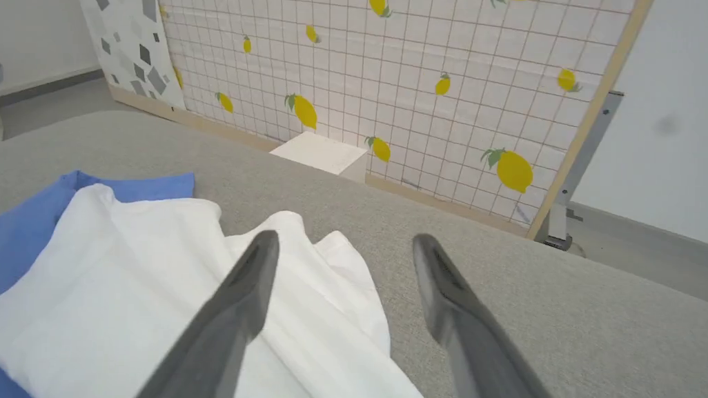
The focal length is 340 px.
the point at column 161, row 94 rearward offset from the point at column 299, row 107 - 311 mm
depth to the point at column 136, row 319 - 238 mm
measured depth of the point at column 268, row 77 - 1045 mm
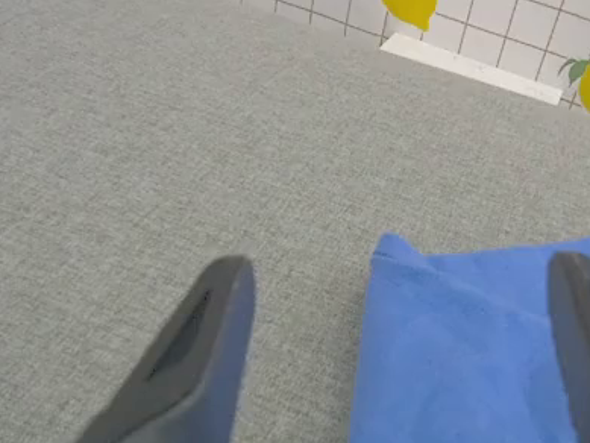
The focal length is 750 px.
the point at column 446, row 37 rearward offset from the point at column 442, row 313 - 704 mm
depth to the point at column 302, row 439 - 192 mm
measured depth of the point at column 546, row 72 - 872 mm
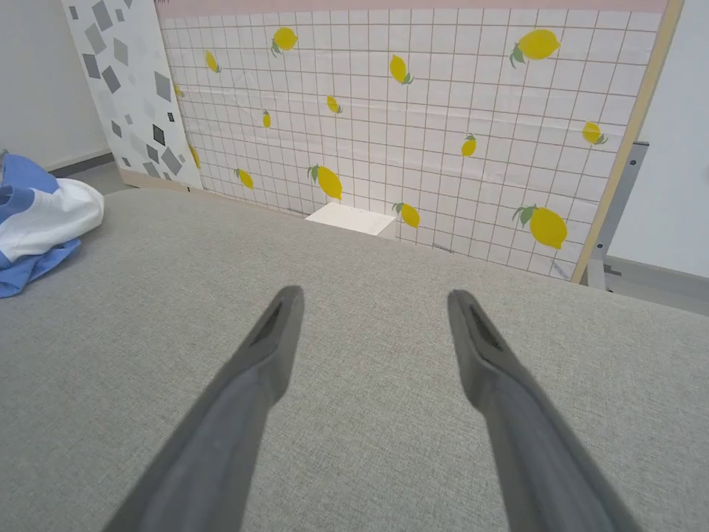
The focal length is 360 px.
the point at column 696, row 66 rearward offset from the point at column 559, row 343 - 400 mm
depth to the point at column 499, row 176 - 828 mm
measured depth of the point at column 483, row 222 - 903 mm
